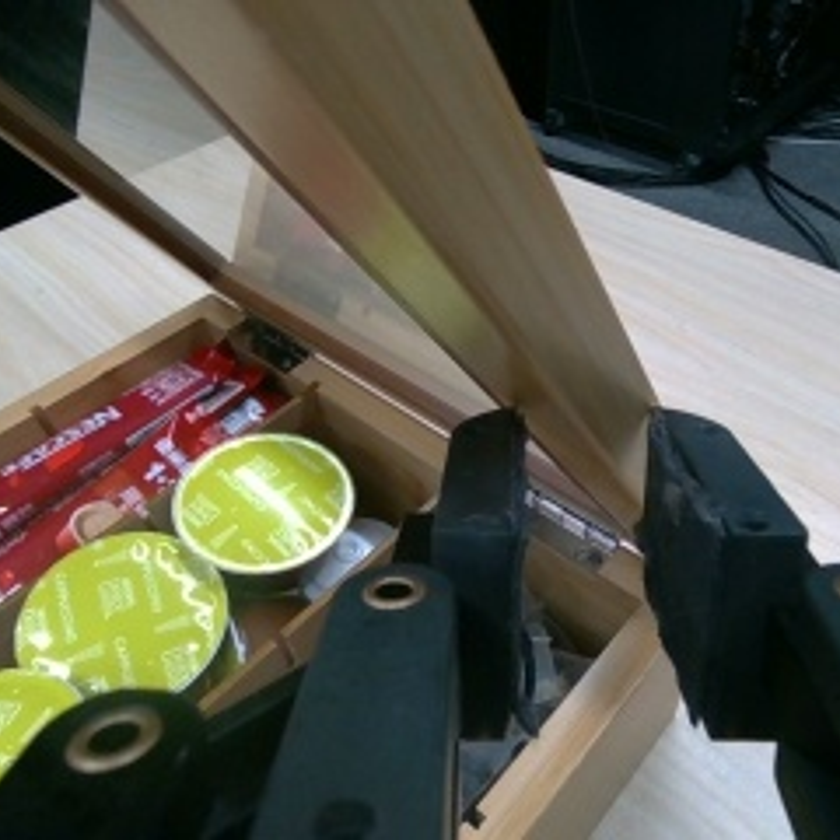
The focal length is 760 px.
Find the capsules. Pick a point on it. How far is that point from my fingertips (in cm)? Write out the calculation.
Where the fingertips would meet: at (576, 463), depth ≈ 11.2 cm
Capsules: at (264, 502), depth ≈ 23.0 cm
Ahead = object depth - fingertip depth = 23.0 - 11.2 = 11.8 cm
Right of the fingertips ≈ -8.5 cm
Down from the fingertips ≈ 1.9 cm
Straight-line distance = √(ahead² + right² + down²) = √(11.8² + (-8.5)² + 1.9²) = 14.7 cm
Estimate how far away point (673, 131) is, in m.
1.674
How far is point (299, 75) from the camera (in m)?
0.056
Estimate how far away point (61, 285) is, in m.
0.451
